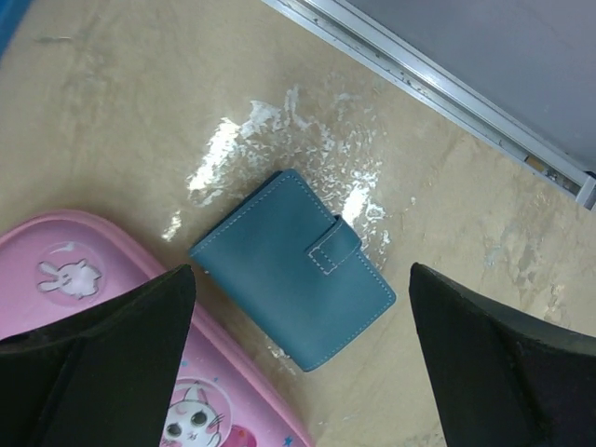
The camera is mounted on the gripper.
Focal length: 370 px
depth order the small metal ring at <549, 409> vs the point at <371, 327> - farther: Small metal ring not found
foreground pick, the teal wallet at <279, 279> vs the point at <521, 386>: point at <521, 386>
